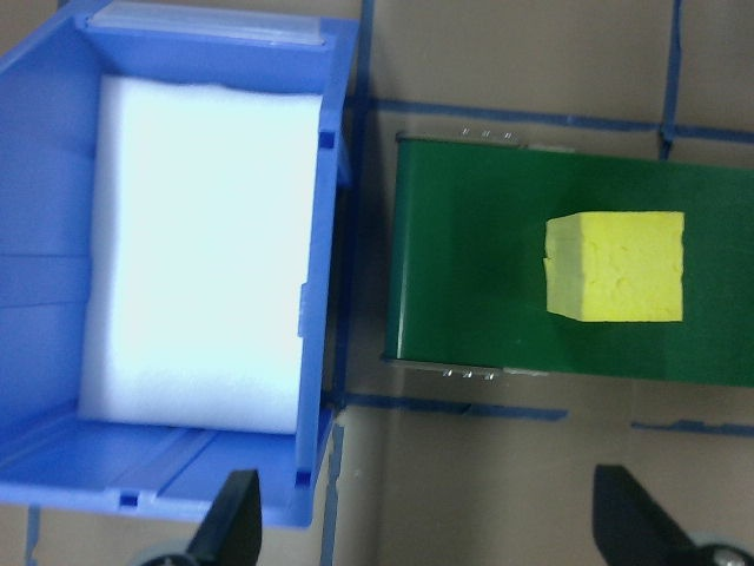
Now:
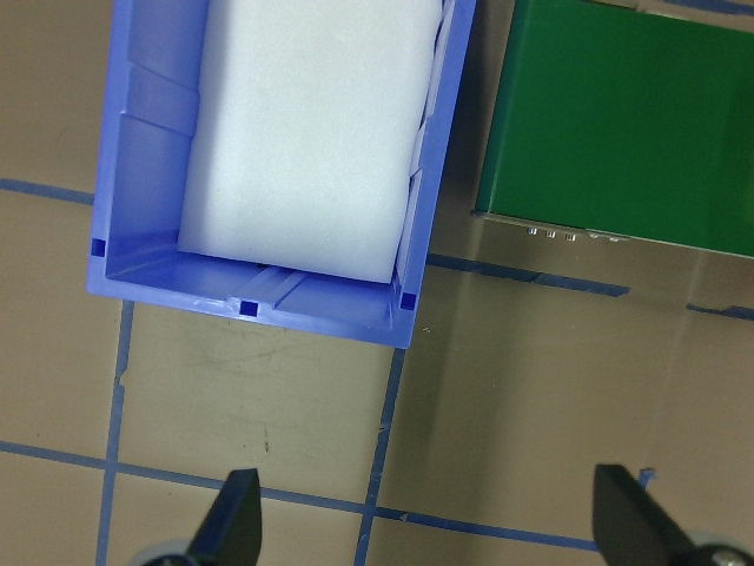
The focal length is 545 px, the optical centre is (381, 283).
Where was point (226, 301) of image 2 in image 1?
[104, 494]
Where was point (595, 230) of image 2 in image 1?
[512, 368]
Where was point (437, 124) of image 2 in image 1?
[314, 292]
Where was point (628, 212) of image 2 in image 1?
[543, 346]
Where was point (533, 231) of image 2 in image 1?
[447, 373]
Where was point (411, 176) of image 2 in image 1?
hidden
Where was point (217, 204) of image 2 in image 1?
[116, 368]
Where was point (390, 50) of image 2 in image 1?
[285, 196]
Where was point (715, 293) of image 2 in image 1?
[659, 407]
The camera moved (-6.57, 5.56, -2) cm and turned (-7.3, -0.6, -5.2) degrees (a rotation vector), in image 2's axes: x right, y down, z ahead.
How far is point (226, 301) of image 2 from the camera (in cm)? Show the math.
Same point in image 1: (104, 494)
Lens distortion: small
Corrected for the turn = (104, 494) rotated by (7.3, 0.6, 5.2) degrees = (107, 393)
Shift in x = 107 - 226 = -119 px
Pixels from centre = 107 - 381 = -274 px
Depth = (focal length * move right - pixels from centre * move ahead) / shift = (545 * (-6.57) - (-274) * (-2)) / (-119) = (-3580.65 - 548) / (-119) = -4128.65 / (-119) = 34.7 cm
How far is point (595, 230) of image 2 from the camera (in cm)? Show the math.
Same point in image 1: (512, 368)
Lens distortion: small
Corrected for the turn = (512, 368) rotated by (7.3, 0.6, 5.2) degrees = (511, 310)
Shift in x = 511 - 595 = -84 px
Pixels from centre = 511 - 381 = 130 px
Depth = (focal length * move right - pixels from centre * move ahead) / shift = (545 * (-6.57) - 130 * (-2)) / (-84) = (-3580.65 - (-260)) / (-84) = -3320.65 / (-84) = 39.5 cm
